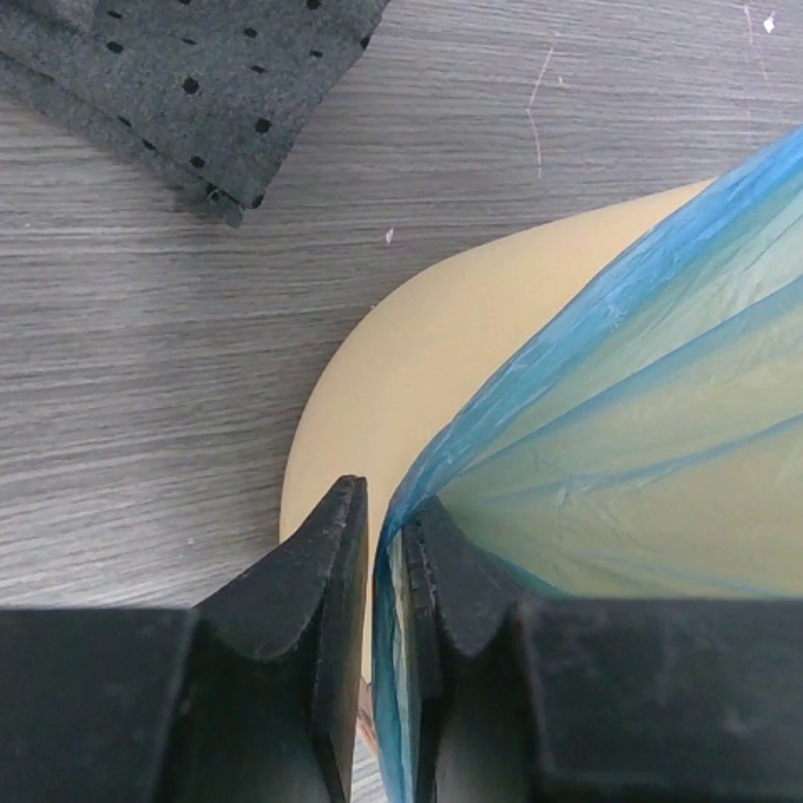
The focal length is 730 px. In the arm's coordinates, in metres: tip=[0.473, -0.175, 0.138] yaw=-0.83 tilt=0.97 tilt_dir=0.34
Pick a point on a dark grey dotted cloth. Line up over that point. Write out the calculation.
Dark grey dotted cloth: at (188, 82)
Where the gripper would land: (217, 454)
Offset right in the picture ≈ -0.023 m
Offset up in the picture ≈ 0.104 m
Picture right, in the arm's axes = (cos(yaw), sin(yaw)) = (cos(-0.83), sin(-0.83)) = (0.675, -0.738)
Picture up, in the arm's axes = (-sin(yaw), cos(yaw)) = (0.738, 0.675)
Move = offset right × picture right + offset up × picture up = -0.023 × (0.675, -0.738) + 0.104 × (0.738, 0.675) = (0.061, 0.087) m
New position = tip + move = (0.473, -0.175) + (0.061, 0.087) = (0.534, -0.088) m
Distance to move = √(0.061² + 0.087²) = 0.106 m
Lined up before the move (within 0.02 m)? 0.106 ≥ 0.02, so no
